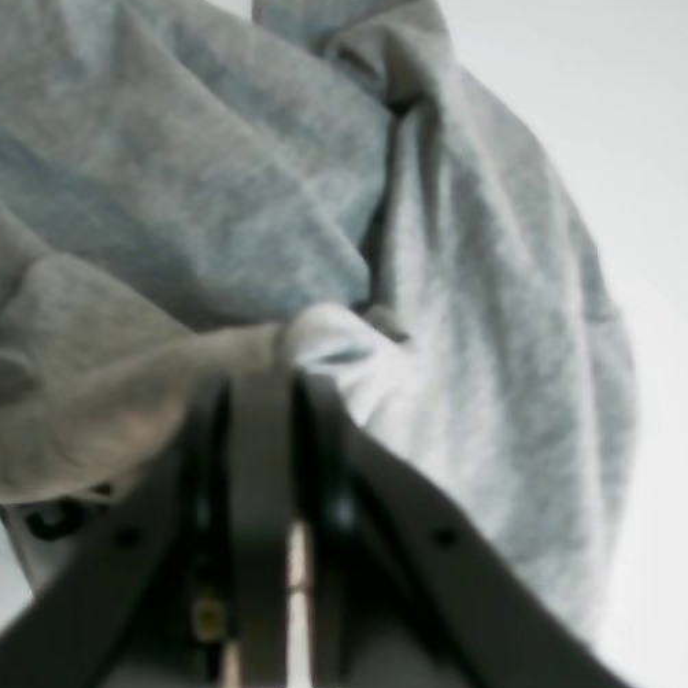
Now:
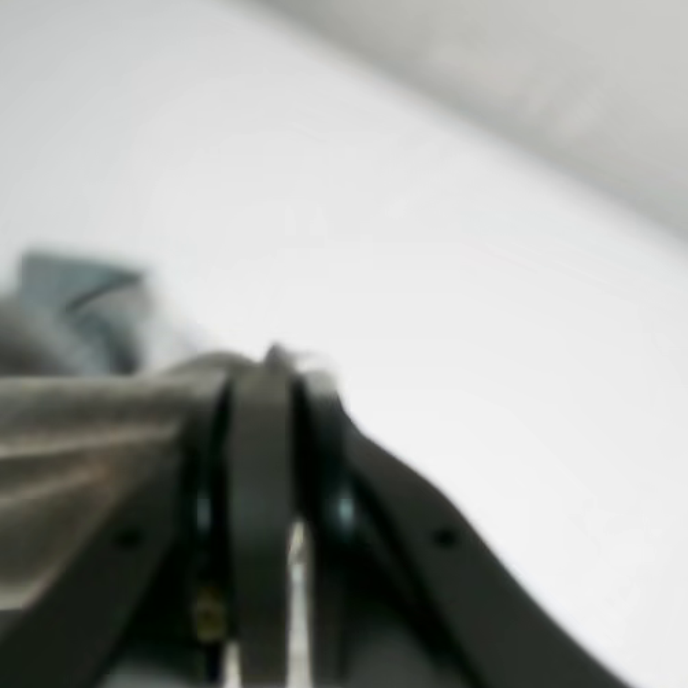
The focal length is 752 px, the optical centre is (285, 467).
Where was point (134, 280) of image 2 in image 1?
out of view
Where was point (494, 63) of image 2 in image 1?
out of view
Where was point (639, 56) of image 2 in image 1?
out of view
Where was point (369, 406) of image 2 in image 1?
out of view
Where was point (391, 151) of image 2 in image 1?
out of view
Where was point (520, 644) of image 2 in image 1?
on the gripper
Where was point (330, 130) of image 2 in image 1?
out of view
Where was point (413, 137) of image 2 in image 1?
out of view
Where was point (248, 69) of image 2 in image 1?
out of view
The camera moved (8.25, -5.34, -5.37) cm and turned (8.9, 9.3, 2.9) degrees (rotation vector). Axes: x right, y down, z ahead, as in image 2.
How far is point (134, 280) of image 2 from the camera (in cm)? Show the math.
Same point in image 1: out of view, so can't triangulate
Depth ~ 46.2 cm
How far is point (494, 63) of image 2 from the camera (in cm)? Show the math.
Same point in image 1: out of view, so can't triangulate
Depth ~ 53.8 cm
